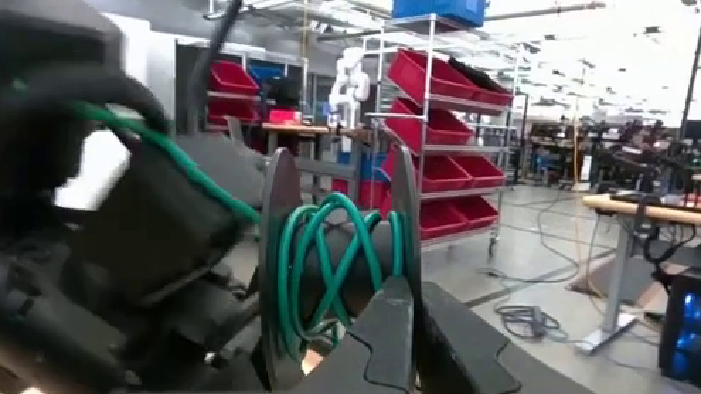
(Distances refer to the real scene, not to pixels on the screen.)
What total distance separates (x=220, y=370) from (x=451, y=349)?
0.365 ft

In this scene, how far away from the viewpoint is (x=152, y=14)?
201.16 inches

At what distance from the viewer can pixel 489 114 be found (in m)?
3.583

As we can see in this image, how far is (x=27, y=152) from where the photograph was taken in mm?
154

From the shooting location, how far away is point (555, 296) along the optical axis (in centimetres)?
295.9

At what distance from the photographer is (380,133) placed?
11.281 ft

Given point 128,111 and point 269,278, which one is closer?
point 269,278

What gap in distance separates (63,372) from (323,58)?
5546 millimetres

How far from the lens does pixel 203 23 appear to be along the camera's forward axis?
17.690ft

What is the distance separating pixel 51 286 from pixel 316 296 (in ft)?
0.321

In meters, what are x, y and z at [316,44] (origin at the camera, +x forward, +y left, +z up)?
(5.435, 0.389, 1.765)

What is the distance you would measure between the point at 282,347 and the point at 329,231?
3.1 centimetres

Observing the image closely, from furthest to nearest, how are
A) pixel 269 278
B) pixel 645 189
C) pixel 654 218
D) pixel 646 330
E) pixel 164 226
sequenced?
pixel 646 330 → pixel 645 189 → pixel 654 218 → pixel 164 226 → pixel 269 278

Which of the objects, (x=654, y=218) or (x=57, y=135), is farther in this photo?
(x=654, y=218)

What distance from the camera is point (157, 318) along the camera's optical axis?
0.152m

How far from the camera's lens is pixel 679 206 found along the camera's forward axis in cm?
194.7

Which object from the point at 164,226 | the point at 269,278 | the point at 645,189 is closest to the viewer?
the point at 269,278

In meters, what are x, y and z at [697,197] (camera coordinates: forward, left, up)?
(1.994, -1.576, -0.003)

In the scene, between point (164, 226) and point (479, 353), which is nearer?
point (479, 353)

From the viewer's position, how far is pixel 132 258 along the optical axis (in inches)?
5.69

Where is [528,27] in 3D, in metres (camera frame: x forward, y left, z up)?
(5.184, -2.030, 1.917)

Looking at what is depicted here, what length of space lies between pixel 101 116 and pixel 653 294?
11.803 feet

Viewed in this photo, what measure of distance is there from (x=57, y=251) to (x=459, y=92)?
325.2cm
